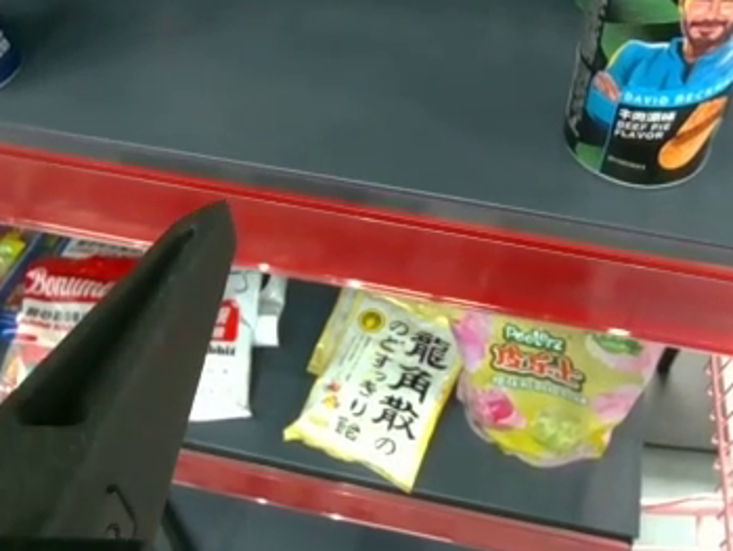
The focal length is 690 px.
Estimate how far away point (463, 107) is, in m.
0.322
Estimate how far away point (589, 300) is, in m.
0.288
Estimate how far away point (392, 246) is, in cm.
29.0
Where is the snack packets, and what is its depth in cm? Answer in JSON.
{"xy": [401, 376], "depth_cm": 66.8}
